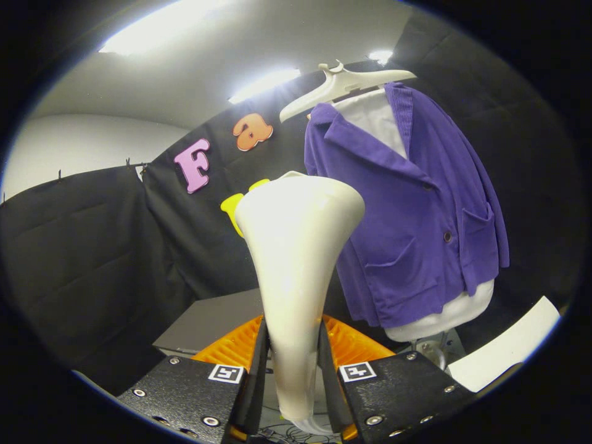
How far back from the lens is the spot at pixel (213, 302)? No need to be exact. Approximately 59 cm.
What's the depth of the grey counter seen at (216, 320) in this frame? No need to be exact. Approximately 46 cm.
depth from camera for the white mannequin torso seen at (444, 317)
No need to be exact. Approximately 34 cm.
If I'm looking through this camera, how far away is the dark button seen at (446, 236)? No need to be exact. Approximately 32 cm.
